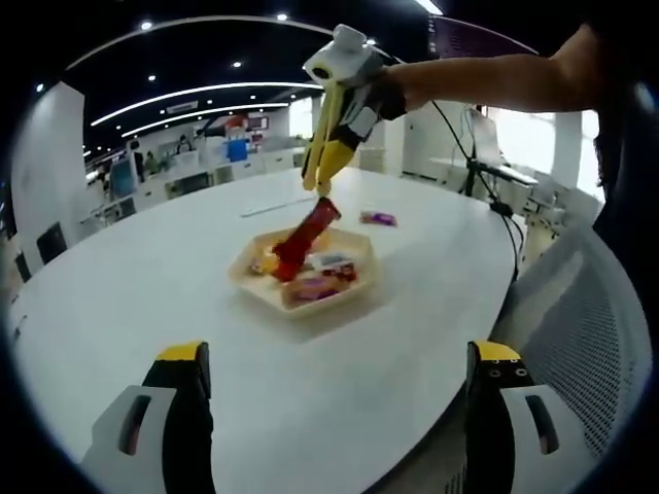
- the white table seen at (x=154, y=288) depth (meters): 0.272
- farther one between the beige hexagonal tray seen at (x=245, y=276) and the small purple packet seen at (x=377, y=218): small purple packet
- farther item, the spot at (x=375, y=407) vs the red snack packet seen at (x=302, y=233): red snack packet seen at (x=302, y=233)
